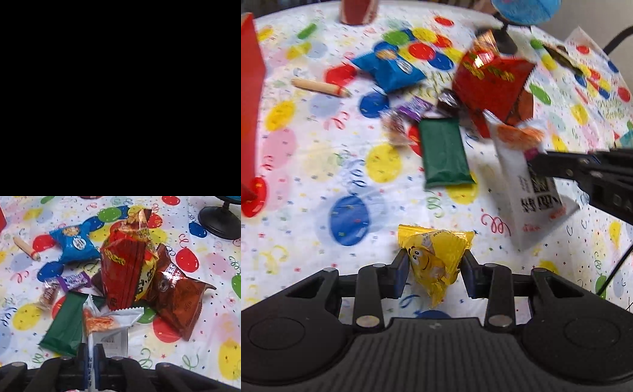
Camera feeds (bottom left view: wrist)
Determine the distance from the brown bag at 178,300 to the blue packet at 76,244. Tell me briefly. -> Going straight from the brown bag at 178,300 to the blue packet at 76,244 covers 15.8 cm.
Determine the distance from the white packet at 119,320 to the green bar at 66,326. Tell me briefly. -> Going straight from the white packet at 119,320 to the green bar at 66,326 covers 11.2 cm.
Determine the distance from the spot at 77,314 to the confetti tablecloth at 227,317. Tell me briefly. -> Going straight from the spot at 77,314 to the confetti tablecloth at 227,317 covers 19.4 cm.
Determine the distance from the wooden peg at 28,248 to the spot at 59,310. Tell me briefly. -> Going straight from the wooden peg at 28,248 to the spot at 59,310 covers 14.0 cm.
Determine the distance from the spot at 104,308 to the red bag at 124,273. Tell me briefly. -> Going straight from the spot at 104,308 to the red bag at 124,273 covers 8.0 cm.
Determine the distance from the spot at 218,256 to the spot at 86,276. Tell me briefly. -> Going straight from the spot at 218,256 to the spot at 86,276 covers 21.2 cm.
